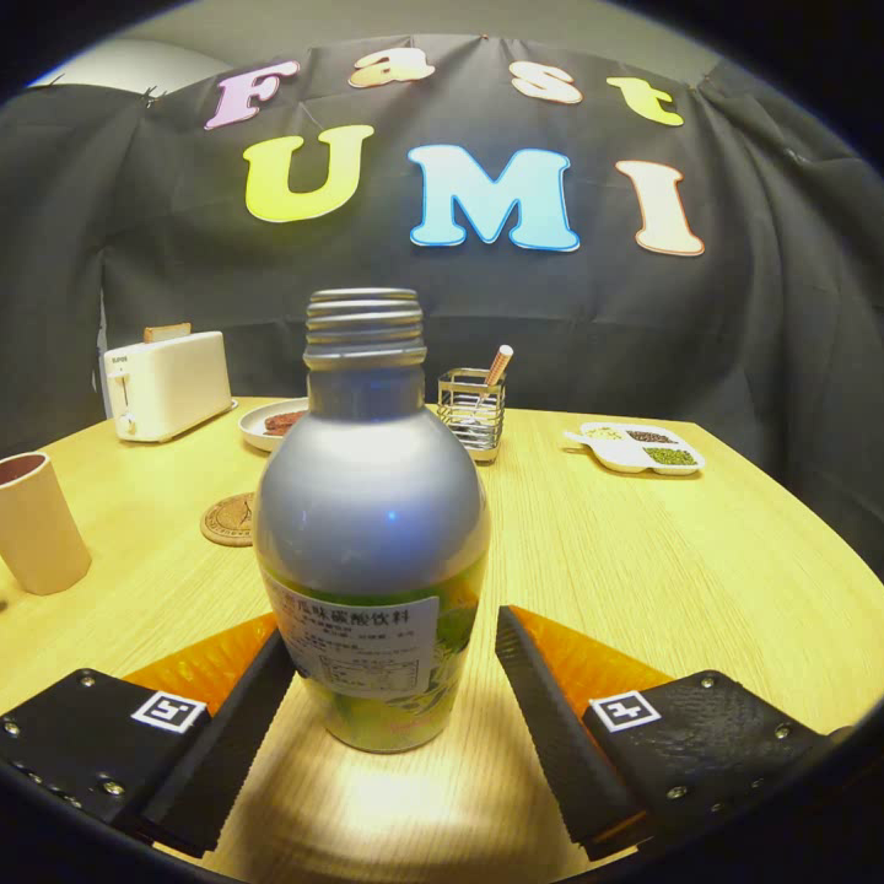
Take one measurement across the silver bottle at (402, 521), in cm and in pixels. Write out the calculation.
Actual size ≈ 5.4 cm
Endpoints: (254, 508), (486, 529)
Size in the image = √((486 - 254)² + (529 - 508)²) = 233 px
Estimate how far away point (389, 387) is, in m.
0.084
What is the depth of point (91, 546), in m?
0.274
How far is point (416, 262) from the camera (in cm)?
67.9
